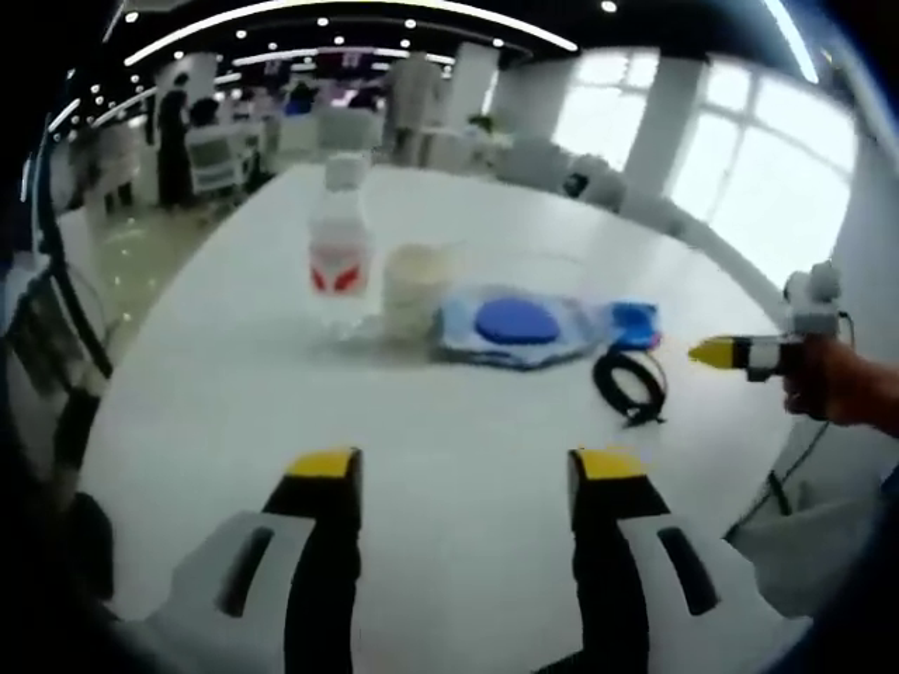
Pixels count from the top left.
Between the blue tissue pack and the white table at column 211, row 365, the one closer to the camera is the white table.
The real width of the pale cup is roughly 55 millimeters.
The longest measurement of the pale cup is around 97 millimeters.
From the viewpoint of this photo, the pale cup is 253 millimeters away.
